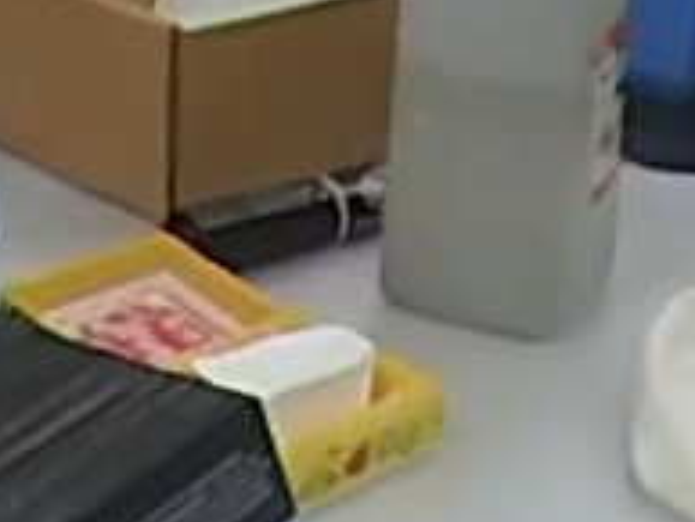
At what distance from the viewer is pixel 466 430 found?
519mm

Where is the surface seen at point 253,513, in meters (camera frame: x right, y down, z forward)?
(-0.019, 0.051, 0.430)

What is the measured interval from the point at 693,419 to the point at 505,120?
9.2cm

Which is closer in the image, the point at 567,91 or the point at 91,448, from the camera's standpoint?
the point at 91,448

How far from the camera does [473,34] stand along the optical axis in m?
0.52

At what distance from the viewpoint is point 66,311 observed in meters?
0.56

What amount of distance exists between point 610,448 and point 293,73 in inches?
5.97

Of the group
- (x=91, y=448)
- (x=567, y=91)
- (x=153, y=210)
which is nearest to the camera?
(x=91, y=448)

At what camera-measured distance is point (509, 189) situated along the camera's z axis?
1.798ft

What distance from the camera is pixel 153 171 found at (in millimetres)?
617

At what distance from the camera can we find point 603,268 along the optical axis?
56.5cm

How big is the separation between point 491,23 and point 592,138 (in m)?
0.05

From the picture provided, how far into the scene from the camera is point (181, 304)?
557 mm

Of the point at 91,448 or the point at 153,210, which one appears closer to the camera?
the point at 91,448

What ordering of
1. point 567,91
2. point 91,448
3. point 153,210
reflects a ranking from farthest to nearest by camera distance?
point 153,210 > point 567,91 > point 91,448

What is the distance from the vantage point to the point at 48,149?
643mm

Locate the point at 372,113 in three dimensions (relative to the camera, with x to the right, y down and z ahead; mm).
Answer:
(7, -41, 592)

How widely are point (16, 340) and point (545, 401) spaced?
0.14 metres

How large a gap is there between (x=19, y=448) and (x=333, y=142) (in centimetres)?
20.7

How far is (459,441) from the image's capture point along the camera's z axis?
513 mm

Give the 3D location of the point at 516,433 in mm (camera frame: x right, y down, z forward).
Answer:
(41, 42, 516)

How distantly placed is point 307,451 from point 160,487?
80mm
